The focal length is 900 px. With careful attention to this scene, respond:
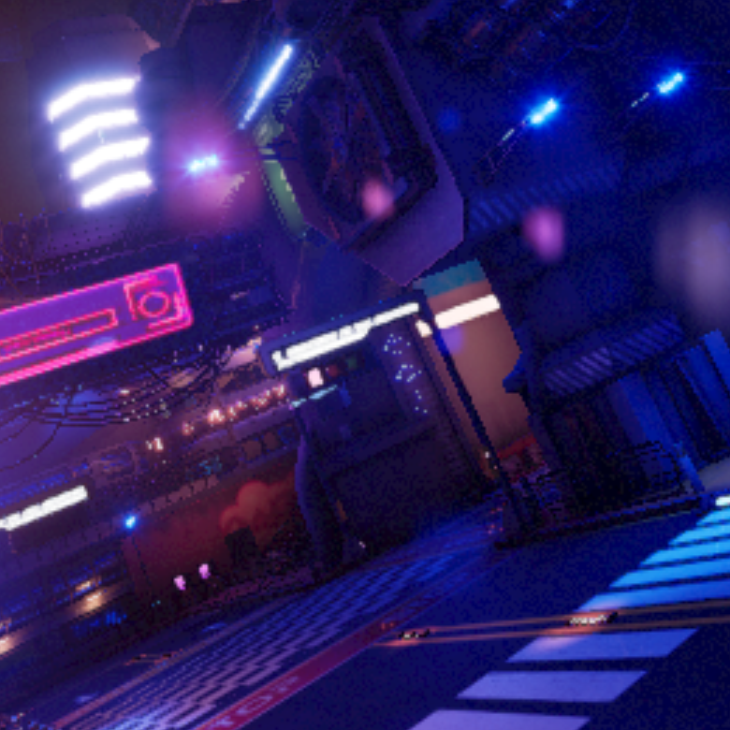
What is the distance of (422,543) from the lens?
35.4 meters

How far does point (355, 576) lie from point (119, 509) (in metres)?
27.5

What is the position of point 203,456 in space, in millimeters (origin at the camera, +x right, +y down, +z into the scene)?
(-10134, 5331, 61484)

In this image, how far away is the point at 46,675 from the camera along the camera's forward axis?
54984mm

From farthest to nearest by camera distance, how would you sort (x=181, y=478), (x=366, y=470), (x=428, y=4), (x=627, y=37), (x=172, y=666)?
(x=181, y=478)
(x=366, y=470)
(x=172, y=666)
(x=627, y=37)
(x=428, y=4)

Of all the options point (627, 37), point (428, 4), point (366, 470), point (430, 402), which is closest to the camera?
point (428, 4)

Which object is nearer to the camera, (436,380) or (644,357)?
(644,357)

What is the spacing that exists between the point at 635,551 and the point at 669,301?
9128mm

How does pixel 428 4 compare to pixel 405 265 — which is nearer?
pixel 428 4

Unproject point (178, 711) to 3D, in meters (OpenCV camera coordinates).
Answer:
(-4.60, 8.57, 25.50)

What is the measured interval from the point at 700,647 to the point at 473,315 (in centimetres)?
3541

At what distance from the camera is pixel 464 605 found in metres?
20.8

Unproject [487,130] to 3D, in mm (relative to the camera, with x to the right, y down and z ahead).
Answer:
(3051, -5837, 21307)

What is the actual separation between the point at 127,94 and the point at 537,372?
167 ft

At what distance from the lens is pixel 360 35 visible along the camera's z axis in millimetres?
21036

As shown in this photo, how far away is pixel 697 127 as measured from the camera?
2646 centimetres

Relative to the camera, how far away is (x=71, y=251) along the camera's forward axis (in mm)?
36238

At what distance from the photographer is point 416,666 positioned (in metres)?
17.6

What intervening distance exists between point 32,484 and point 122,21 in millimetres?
35396

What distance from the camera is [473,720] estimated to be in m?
13.2

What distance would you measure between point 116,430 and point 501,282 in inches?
1746

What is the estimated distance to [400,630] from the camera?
21.6m

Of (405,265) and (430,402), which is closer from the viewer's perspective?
(405,265)
